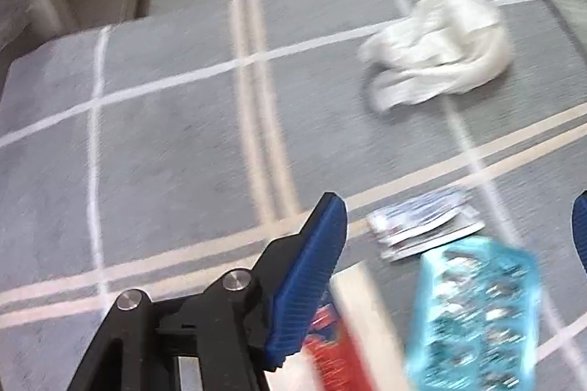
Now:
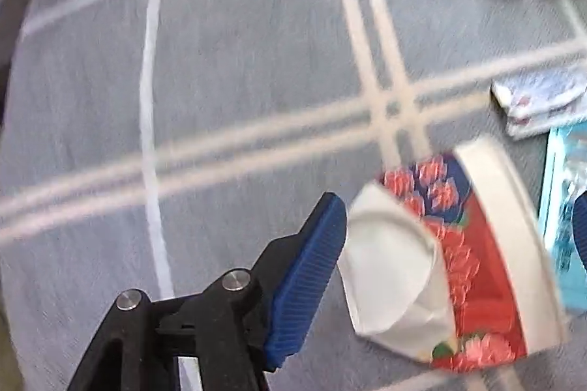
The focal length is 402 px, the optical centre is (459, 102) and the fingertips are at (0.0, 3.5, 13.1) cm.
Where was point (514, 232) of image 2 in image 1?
[380, 350]
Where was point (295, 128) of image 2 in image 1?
[208, 253]
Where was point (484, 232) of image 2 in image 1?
[352, 350]
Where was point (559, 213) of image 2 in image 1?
[428, 328]
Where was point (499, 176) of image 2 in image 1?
[367, 302]
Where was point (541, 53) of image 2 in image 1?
[422, 175]
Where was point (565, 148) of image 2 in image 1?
[438, 268]
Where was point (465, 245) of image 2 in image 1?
[339, 358]
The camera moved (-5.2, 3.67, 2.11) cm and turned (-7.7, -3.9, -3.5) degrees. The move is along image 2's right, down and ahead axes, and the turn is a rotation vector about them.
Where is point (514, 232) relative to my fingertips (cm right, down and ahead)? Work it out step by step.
Match in image 1: (380, 350)
Lens distortion: too large to triangulate
Estimated depth ≈ 14.4 cm
Right of the camera ≈ 2.0 cm
Down from the camera ≈ 4.9 cm
Offset = (right, down, depth) - fingertips = (2.0, 4.9, 14.4) - (0.0, 3.5, 13.1) = (2.0, 1.4, 1.3) cm
Between the fingers? maybe
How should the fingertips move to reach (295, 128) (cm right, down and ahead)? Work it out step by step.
Match in image 1: (208, 253)
Lens distortion: too large to triangulate
Estimated depth ≈ 16.8 cm
Right of the camera ≈ -7.3 cm
Down from the camera ≈ 1.2 cm
Offset = (right, down, depth) - fingertips = (-7.3, 1.2, 16.8) - (0.0, 3.5, 13.1) = (-7.3, -2.3, 3.7) cm
Between the fingers? no
